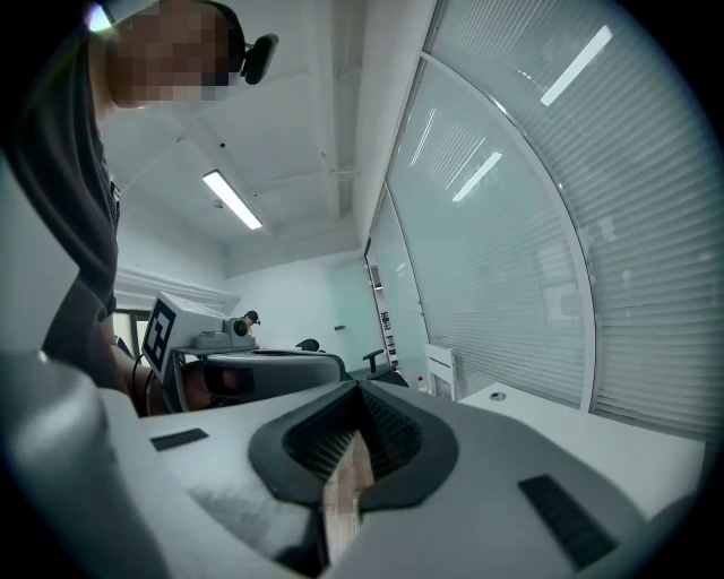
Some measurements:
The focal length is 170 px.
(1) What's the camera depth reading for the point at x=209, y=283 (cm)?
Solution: 285 cm
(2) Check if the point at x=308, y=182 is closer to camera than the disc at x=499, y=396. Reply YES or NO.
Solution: NO
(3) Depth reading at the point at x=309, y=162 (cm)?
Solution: 219 cm
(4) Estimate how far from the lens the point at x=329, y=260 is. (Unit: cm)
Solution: 351 cm
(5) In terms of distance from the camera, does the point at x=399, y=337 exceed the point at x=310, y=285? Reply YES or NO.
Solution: NO
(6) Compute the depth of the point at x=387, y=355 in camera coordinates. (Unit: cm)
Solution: 320 cm
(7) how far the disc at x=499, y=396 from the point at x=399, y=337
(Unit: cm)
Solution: 155 cm
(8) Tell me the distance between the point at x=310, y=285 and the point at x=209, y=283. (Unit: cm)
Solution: 218 cm
